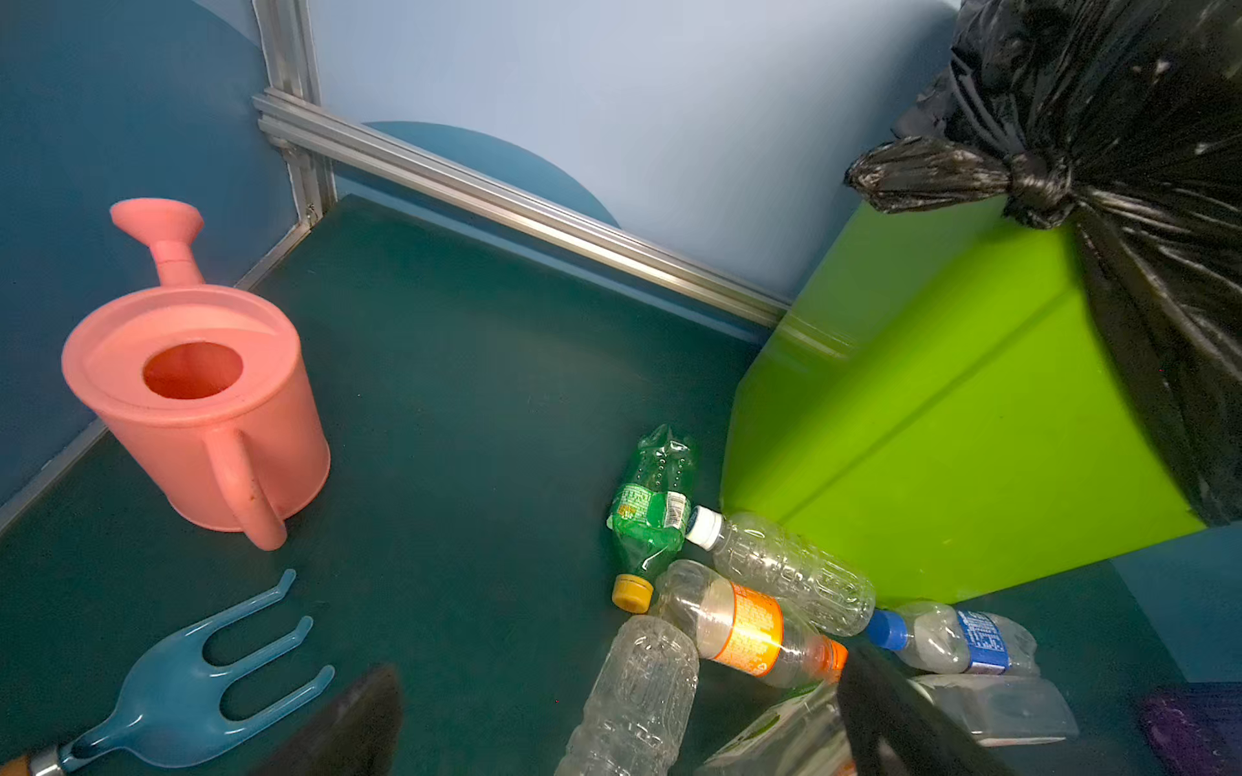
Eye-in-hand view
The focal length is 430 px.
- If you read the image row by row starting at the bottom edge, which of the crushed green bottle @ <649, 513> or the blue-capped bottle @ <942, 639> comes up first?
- The blue-capped bottle.
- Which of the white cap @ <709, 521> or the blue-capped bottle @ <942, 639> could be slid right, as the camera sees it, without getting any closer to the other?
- The blue-capped bottle.
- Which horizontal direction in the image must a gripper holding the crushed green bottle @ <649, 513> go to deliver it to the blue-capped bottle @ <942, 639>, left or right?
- Right.
